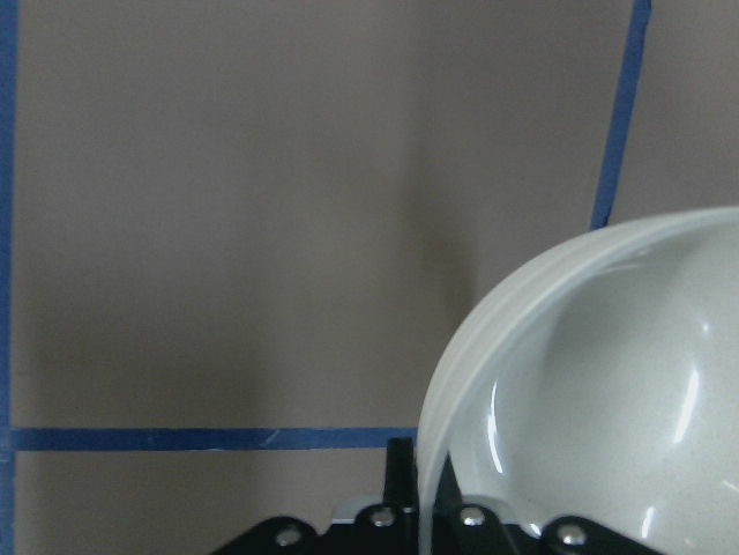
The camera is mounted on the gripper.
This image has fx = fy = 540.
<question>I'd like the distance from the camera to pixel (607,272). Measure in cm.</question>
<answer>18.9 cm</answer>
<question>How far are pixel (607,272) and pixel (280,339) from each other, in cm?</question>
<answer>12.6 cm</answer>
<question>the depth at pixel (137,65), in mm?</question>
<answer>186 mm</answer>
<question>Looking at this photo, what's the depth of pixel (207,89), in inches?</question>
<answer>7.6 in</answer>
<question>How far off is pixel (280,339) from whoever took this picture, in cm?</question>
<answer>21.6 cm</answer>
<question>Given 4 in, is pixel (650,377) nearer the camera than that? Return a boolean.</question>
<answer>false</answer>
